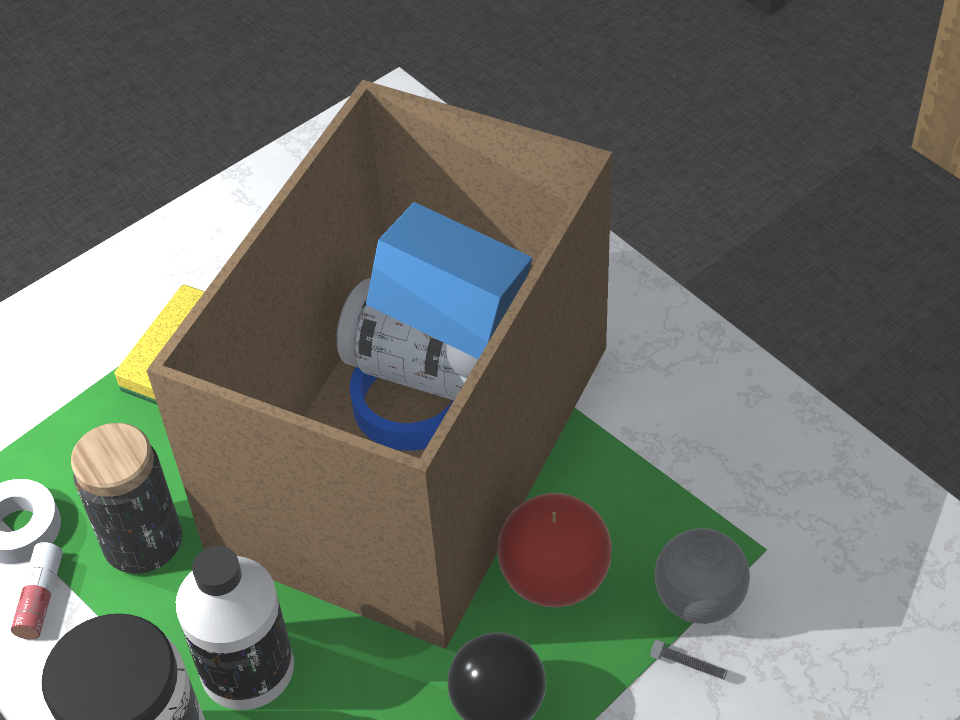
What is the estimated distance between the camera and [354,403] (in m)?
1.276

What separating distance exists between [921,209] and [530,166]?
4.054 ft

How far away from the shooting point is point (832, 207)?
230.0cm

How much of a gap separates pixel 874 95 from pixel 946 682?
1463mm

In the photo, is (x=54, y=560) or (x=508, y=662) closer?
(x=508, y=662)

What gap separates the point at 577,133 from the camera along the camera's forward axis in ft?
7.919

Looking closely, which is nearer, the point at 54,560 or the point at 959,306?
the point at 54,560

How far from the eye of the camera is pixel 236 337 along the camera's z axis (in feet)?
3.756

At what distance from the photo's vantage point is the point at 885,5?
101.02 inches

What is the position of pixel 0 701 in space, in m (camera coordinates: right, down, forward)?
(-0.338, 0.241, 1.158)

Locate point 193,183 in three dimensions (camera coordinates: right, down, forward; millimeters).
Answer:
(-415, -256, 2381)

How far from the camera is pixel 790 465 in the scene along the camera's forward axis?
125.7cm

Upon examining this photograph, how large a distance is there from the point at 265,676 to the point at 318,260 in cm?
31.2

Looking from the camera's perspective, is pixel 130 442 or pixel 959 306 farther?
pixel 959 306

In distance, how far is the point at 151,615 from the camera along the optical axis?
47.06 inches

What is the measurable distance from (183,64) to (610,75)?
660mm

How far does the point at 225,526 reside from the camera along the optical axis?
1.177 m

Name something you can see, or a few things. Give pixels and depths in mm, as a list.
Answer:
- bolt (685,660): 1146 mm
- jar (126,497): 1142 mm
